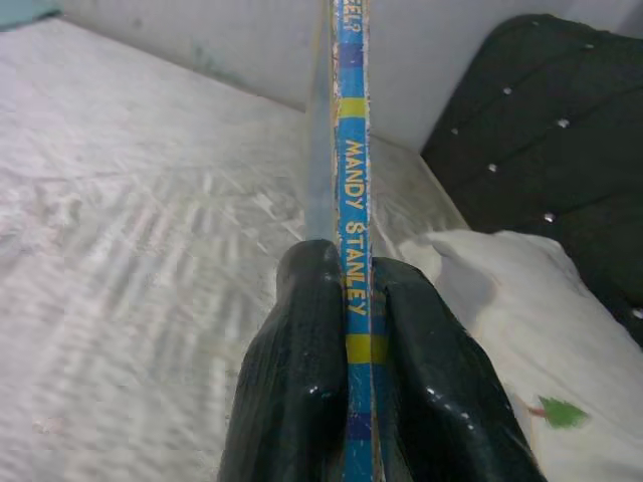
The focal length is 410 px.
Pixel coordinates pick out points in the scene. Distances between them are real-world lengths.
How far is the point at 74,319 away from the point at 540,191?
0.95 meters

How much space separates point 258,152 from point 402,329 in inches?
38.05

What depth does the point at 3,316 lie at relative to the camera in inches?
16.89

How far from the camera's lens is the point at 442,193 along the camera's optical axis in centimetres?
126.6

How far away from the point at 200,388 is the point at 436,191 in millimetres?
994

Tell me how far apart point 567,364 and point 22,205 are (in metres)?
0.76

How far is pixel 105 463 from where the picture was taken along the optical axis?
1.186ft

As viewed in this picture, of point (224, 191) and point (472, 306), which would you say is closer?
point (472, 306)

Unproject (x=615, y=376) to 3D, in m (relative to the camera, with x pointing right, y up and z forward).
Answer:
(0.367, -0.175, 0.514)

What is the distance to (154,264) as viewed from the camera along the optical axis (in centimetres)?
57.1

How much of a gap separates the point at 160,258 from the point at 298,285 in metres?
0.56

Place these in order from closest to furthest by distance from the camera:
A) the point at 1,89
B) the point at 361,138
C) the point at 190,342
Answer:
the point at 361,138, the point at 190,342, the point at 1,89

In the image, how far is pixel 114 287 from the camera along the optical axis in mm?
513

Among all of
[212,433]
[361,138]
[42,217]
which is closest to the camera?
[361,138]

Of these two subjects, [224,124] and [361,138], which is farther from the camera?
[224,124]

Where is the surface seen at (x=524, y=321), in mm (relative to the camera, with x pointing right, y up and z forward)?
(281, -118, 573)

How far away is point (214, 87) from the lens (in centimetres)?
122.8

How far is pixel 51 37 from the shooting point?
103.8 cm

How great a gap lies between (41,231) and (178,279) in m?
0.19

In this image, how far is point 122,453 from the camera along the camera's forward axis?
0.37 metres

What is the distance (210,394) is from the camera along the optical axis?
452mm

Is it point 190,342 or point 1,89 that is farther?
point 1,89

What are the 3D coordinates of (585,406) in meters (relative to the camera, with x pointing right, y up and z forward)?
(0.304, -0.197, 0.474)
